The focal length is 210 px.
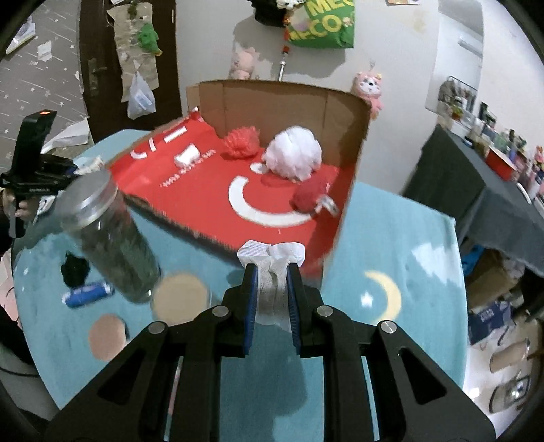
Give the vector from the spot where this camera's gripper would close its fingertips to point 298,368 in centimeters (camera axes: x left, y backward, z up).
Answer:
(-2.2, -1.2, -8.9)

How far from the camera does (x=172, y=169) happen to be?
34.8 centimetres

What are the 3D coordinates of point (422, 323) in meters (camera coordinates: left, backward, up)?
(-0.162, -0.158, -0.114)

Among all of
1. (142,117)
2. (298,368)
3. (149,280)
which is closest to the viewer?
(298,368)

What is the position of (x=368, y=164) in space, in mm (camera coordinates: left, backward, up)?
(-596, -1153, 322)

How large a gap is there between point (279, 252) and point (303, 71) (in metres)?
1.20

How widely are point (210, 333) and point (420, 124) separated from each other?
49.71 inches

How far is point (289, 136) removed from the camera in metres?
0.30

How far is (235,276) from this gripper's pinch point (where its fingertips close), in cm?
8.9

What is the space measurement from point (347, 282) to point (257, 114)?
33.0 cm

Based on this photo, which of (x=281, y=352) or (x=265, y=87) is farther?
(x=265, y=87)

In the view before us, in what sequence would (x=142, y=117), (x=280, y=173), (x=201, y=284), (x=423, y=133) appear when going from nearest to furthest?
(x=201, y=284)
(x=280, y=173)
(x=423, y=133)
(x=142, y=117)

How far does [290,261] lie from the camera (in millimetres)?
123

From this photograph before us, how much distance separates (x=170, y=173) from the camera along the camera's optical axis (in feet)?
1.11

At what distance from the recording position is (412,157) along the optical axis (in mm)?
979

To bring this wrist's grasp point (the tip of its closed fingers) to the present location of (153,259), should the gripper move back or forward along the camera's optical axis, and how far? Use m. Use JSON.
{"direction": "forward", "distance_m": 0.053}

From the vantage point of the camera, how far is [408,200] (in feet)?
1.03

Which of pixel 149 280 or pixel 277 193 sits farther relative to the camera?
pixel 277 193

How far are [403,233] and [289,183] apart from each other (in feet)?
0.62

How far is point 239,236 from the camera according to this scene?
0.24 m

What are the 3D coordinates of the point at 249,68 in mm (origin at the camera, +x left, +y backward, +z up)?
(126, -1013, 880)

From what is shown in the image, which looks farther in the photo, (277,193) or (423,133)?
(423,133)

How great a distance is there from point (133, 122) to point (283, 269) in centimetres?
157.2

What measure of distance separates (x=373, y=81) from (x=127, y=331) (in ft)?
3.92

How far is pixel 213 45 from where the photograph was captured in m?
1.04

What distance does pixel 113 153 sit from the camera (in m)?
0.43

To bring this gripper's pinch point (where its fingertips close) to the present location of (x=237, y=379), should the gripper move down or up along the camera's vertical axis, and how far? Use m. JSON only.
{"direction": "down", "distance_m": 0.096}
